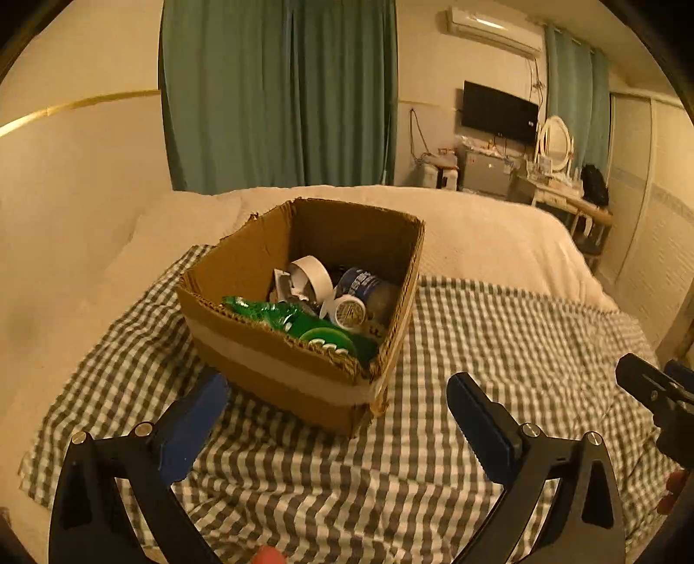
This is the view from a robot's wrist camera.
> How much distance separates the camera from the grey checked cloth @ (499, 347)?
about 13.7 inches
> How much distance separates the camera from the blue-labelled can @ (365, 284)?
about 14.4 inches
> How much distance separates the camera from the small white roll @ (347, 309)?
about 13.3 inches
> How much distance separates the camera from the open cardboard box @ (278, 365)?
about 8.2 inches
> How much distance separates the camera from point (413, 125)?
about 72.4 inches
